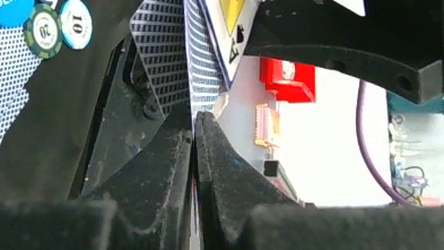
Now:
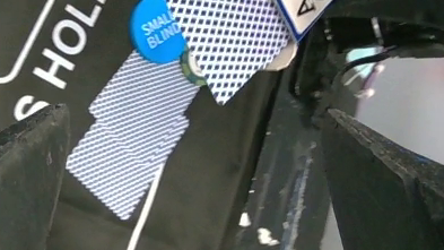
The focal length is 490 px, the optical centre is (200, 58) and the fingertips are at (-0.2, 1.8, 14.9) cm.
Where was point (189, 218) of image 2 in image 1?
[25, 203]
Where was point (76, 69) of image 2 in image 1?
out of view
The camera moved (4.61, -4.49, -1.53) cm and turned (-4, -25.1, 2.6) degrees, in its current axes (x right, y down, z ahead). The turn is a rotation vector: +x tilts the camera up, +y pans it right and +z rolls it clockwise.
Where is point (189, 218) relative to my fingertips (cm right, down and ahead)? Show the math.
Match in image 1: (25, 203)
Lens distortion: small
With the camera's turn undone = (25, 203) rotated by (4, 25.1, -2.6) degrees = (253, 162)
Shift in x = 253 - 189 = 64 px
Pixels from centre = 253 - 200 = 53 px
Depth = (focal length × move right - pixels from centre × move ahead) / shift = (490 × 4.61 - 53 × (-1.53)) / 64 = (2258.9 - (-81.09)) / 64 = 2339.99 / 64 = 36.6 cm
Right of the camera = (x - centre x) × depth / focal length = (189 - 200) × 36.6 / 490 = -0.8 cm
Down from the camera = (y - centre y) × depth / focal length = (218 - 58) × 36.6 / 490 = 12.0 cm
From the fingertips = (right, down, depth) - fingertips = (-0.8, 12.0, 36.6) - (-0.2, 1.8, 14.9) = (-0.6, 10.2, 21.7) cm
Between the fingers? no
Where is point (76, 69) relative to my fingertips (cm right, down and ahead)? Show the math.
Match in image 1: out of view, so can't triangulate
Depth by eye ≈ 31.2 cm
Right of the camera = (x - centre x) × depth / focal length = (76 - 200) × 31.2 / 490 = -7.9 cm
Down from the camera = (y - centre y) × depth / focal length = (69 - 58) × 31.2 / 490 = 0.7 cm
From the fingertips = (right, down, depth) - fingertips = (-7.9, 0.7, 31.2) - (-0.2, 1.8, 14.9) = (-7.7, -1.1, 16.3) cm
Between the fingers? no
